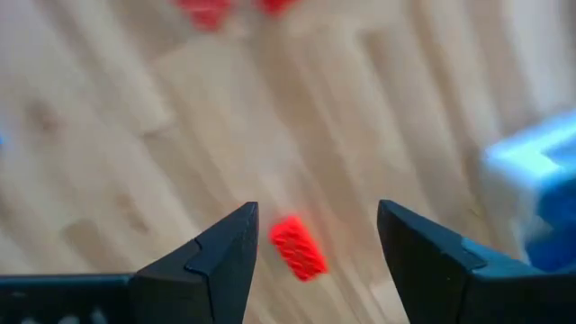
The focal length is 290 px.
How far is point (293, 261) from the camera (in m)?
0.295
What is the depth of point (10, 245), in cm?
30.2
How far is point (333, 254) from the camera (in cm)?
31.2
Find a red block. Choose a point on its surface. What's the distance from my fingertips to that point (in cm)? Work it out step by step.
Where the fingertips would meet: at (321, 213), depth: about 10.9 cm
Red block: at (299, 247), depth: about 29.1 cm
Ahead = object depth - fingertip depth = 29.1 - 10.9 = 18.2 cm
Right of the fingertips: about -0.5 cm
Down from the fingertips: about 6.5 cm
Total distance = sqrt(ahead^2 + right^2 + down^2) = sqrt(18.2^2 + (-0.5)^2 + 6.5^2) = 19.3 cm
